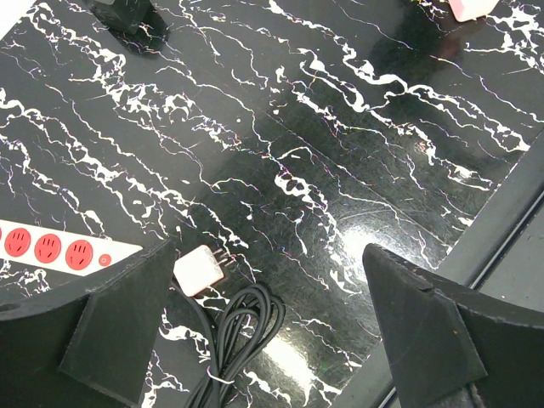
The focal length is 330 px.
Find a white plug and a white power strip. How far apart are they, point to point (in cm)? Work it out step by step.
White plug: pixel (197, 271), depth ≈ 36.3 cm
White power strip: pixel (61, 251), depth ≈ 39.2 cm
Difference across the image ≈ 17.1 cm
Depth difference = 39.2 - 36.3 = 2.9 cm
Total distance = sqrt(difference across the image^2 + depth difference^2) = sqrt(17.1^2 + 2.9^2) = 17.3 cm
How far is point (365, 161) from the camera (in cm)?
38.4
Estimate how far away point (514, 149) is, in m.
0.36
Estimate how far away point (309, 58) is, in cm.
42.3
